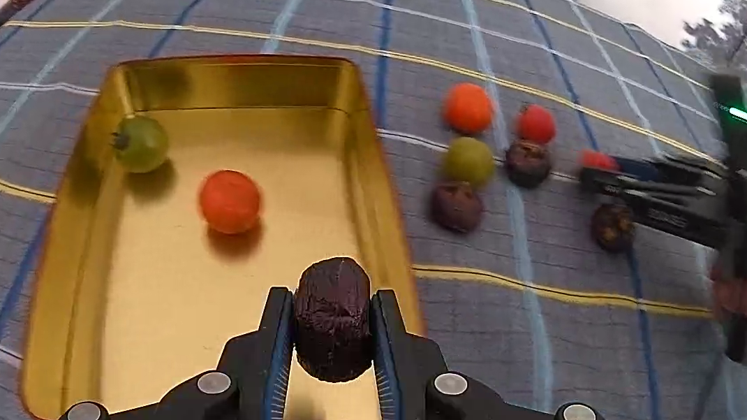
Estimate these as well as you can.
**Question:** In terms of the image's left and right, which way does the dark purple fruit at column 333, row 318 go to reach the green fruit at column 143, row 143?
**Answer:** left

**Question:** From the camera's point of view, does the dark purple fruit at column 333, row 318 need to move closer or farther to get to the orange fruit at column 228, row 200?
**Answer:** farther

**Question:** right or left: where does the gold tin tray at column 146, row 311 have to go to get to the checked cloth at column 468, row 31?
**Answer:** right

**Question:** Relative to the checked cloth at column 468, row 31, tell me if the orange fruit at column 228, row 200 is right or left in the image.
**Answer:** left

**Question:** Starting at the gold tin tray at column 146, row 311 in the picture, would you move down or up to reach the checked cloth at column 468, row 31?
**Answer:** up

